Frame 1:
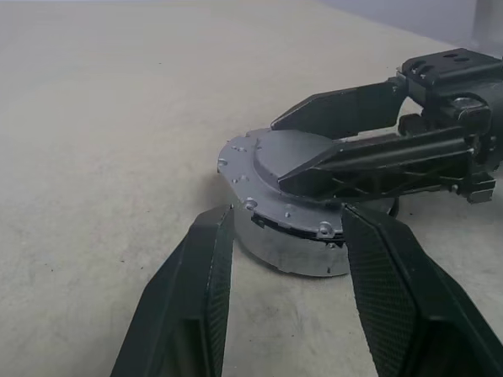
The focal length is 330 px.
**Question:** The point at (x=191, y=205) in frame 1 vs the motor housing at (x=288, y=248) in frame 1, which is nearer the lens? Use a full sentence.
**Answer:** Comparing the point at (x=191, y=205) in frame 1 with the motor housing at (x=288, y=248) in frame 1, the nearer to the camera is the motor housing at (x=288, y=248) in frame 1.

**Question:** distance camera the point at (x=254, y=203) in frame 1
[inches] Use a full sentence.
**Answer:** The depth at the point at (x=254, y=203) in frame 1 is 5.7 inches.

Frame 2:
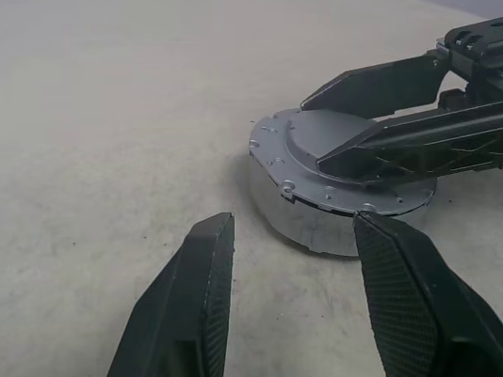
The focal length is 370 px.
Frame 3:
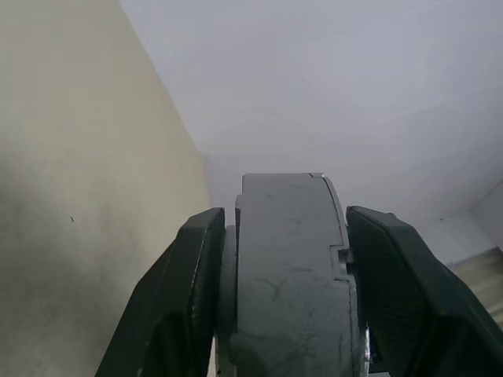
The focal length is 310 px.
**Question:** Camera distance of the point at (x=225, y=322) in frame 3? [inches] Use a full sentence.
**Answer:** The range from the camera to the point at (x=225, y=322) in frame 3 is 2.9 inches.

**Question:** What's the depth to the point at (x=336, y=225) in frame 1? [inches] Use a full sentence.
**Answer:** As far as I can tell, the point at (x=336, y=225) in frame 1 is 5.2 inches from the camera.

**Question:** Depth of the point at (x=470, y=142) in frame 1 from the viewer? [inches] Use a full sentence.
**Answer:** The image puts the point at (x=470, y=142) in frame 1 at a depth of 5.4 inches.

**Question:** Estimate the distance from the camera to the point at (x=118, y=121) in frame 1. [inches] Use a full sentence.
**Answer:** The camera sees the point at (x=118, y=121) in frame 1 at a depth of 9.7 inches.

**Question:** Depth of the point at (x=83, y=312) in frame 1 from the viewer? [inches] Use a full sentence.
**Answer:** The camera sees the point at (x=83, y=312) in frame 1 at a depth of 5.2 inches.

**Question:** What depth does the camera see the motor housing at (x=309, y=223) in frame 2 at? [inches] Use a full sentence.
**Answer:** Looking through the camera, the motor housing at (x=309, y=223) in frame 2 is about 6.0 inches away.

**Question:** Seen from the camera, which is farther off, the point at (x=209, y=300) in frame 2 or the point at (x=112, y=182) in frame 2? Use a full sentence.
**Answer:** Of the pair the point at (x=209, y=300) in frame 2 and the point at (x=112, y=182) in frame 2, the one farther out is the point at (x=112, y=182) in frame 2.

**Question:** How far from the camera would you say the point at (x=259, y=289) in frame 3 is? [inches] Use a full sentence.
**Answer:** The distance between the lens and the point at (x=259, y=289) in frame 3 is 2.8 inches.

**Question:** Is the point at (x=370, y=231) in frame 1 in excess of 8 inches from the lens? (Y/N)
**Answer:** N

